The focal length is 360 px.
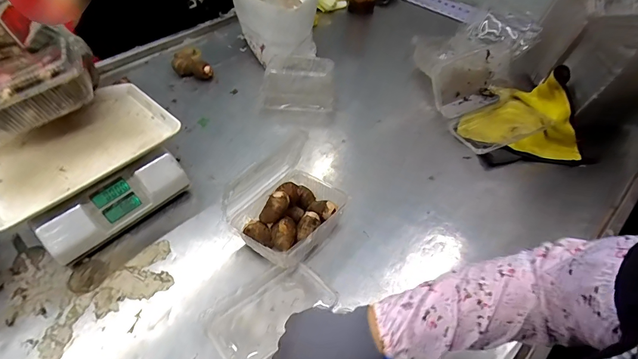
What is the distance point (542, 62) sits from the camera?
0.816 m

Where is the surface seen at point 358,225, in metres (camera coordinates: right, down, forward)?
(0.069, 0.080, 0.635)

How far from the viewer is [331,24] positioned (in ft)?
4.012

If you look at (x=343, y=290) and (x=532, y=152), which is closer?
(x=343, y=290)

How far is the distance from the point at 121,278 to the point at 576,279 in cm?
59.1

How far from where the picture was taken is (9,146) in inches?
22.83

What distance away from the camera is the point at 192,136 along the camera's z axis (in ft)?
2.592

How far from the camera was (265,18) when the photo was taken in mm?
888

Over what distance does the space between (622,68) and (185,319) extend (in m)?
0.824

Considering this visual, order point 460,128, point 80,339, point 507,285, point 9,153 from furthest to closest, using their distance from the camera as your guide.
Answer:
point 460,128, point 9,153, point 80,339, point 507,285

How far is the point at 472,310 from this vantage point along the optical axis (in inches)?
14.25

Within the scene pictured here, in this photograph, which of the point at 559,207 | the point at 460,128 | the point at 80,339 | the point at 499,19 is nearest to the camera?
the point at 80,339

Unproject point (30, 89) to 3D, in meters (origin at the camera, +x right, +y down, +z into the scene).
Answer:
(-0.418, -0.131, 0.524)

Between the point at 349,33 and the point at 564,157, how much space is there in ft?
2.557

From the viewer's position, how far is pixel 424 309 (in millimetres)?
368

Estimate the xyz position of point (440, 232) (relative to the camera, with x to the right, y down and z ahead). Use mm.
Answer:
(215, 93, 640)

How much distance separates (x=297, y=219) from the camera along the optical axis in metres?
0.614

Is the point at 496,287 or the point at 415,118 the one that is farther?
the point at 415,118

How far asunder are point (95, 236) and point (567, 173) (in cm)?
86.4

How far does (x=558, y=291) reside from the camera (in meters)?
0.321

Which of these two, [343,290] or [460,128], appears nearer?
[343,290]

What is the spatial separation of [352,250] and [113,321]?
371 millimetres

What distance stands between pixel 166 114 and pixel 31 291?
0.344 metres
